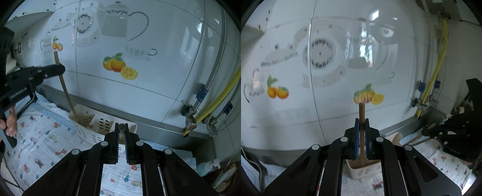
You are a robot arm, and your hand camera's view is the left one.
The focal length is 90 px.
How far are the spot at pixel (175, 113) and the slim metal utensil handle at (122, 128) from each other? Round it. 23 centimetres
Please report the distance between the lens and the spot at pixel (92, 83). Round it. 29 centimetres
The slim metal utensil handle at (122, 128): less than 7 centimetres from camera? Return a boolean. False
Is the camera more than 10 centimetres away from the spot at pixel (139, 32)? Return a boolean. True
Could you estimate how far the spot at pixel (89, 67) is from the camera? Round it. 25 centimetres
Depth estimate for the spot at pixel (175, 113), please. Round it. 27 centimetres
